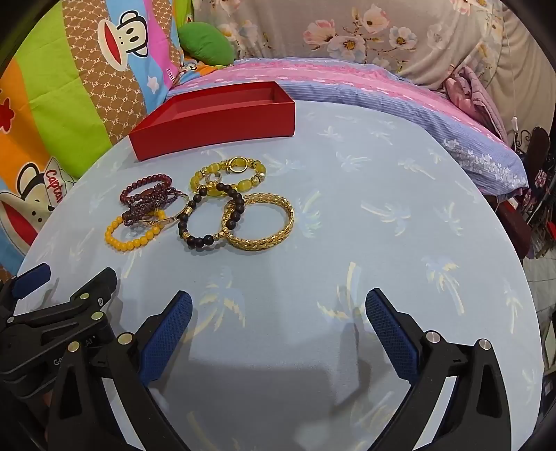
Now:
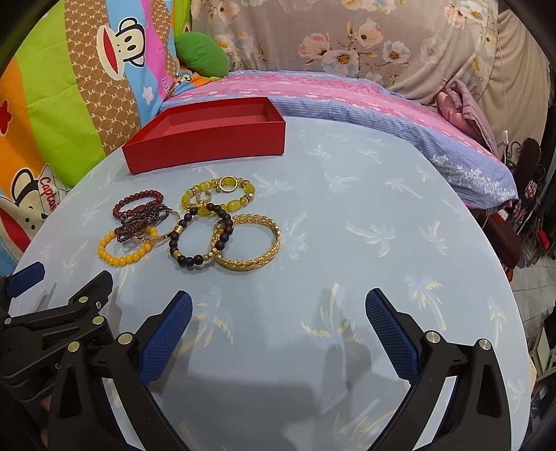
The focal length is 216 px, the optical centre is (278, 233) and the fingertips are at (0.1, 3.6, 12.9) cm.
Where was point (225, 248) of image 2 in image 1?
[236, 228]
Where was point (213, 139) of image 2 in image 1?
[221, 122]
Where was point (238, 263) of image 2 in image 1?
[251, 242]
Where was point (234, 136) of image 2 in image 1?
[243, 118]
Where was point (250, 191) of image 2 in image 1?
[261, 171]
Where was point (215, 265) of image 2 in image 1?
[226, 245]
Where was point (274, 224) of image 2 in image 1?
[287, 203]
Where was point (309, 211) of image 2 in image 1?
[322, 189]
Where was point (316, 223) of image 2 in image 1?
[330, 202]
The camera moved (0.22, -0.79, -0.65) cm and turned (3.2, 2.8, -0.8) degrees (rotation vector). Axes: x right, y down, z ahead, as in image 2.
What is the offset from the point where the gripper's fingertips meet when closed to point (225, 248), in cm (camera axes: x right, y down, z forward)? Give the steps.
In image 1: (236, 228)
Lens distortion: small
Without the rotation = (236, 228) rotated by (-3.2, -2.8, 0.8) degrees = (225, 239)
Disparity in y = 239 - 248 = -9 px, too small to triangulate
Depth by eye: about 17.6 cm
Right of the camera: about -4.5 cm
Down from the camera: about 1.3 cm
Offset = (right, down, depth) - fingertips = (-4.5, 1.3, 17.6) - (0.1, 3.6, 12.9) = (-4.6, -2.3, 4.7) cm
Would the fingertips close on that exact spot? no
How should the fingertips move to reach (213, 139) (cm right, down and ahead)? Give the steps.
In image 1: (221, 122)
Lens distortion: too large to triangulate
Depth by eye: about 25.9 cm
Right of the camera: about -8.8 cm
Down from the camera: about -12.5 cm
Offset = (right, down, depth) - fingertips = (-8.8, -12.5, 25.9) - (0.1, 3.6, 12.9) = (-8.9, -16.1, 13.0) cm
Would the fingertips close on that exact spot? no
